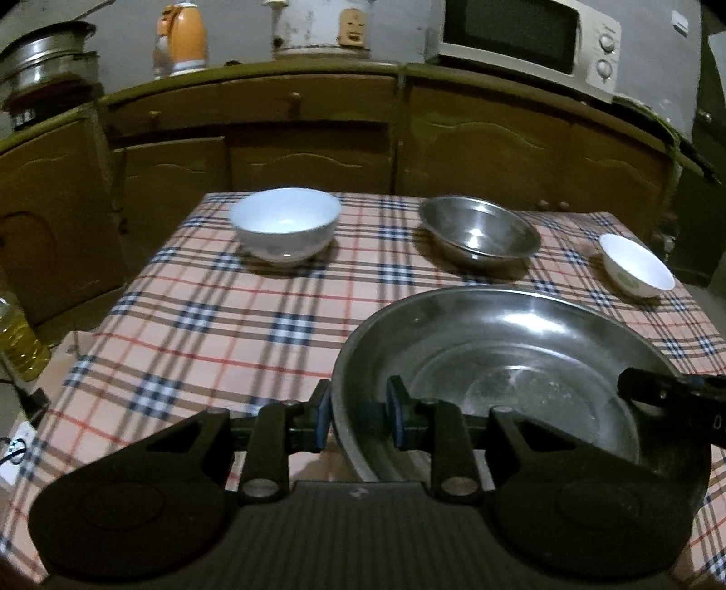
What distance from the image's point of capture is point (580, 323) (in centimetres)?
20.8

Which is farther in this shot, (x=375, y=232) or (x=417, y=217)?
(x=417, y=217)

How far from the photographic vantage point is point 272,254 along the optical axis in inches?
13.33

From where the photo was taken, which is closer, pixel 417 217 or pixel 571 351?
pixel 571 351

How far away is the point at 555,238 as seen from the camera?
49.4 centimetres

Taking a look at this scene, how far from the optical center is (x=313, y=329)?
316 mm

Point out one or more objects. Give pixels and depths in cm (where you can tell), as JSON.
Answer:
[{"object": "smaller steel bowl", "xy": [478, 231], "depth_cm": 46.0}, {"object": "large steel basin", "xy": [512, 363], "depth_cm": 20.6}, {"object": "shallow white bowl", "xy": [635, 266], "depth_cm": 42.9}, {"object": "plaid tablecloth", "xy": [204, 327], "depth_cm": 30.3}, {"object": "microwave", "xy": [531, 38]}, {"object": "orange kettle", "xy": [181, 38]}]

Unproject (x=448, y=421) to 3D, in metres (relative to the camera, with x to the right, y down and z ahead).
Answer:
(0.025, 0.032, 0.092)

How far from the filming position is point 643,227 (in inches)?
26.33

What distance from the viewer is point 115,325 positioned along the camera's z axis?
0.278 m

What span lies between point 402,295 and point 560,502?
316 millimetres

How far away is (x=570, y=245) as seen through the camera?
19.17 inches

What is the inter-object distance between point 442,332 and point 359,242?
256 mm

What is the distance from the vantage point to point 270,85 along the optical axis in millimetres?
556

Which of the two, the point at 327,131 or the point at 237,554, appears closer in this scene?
the point at 237,554

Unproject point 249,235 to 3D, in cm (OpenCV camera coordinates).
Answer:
(-11.3, -7.4, 32.1)

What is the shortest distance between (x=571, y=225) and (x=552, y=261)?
18.9 cm

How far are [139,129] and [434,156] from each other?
71.7cm
